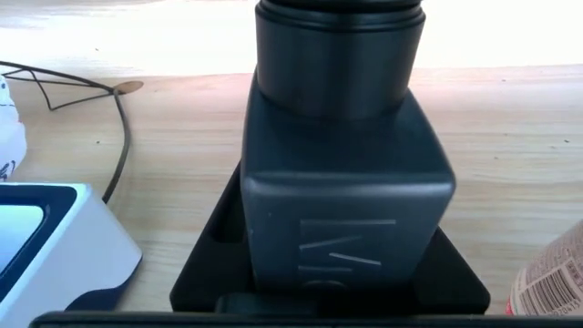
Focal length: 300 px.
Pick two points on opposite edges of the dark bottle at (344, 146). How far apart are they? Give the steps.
True span ≈ 3.8 cm
Edges: (243, 146), (440, 146)
Span in pixels = 440 - 243 = 197 px
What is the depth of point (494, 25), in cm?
30.3
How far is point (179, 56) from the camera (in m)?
0.406
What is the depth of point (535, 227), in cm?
17.4
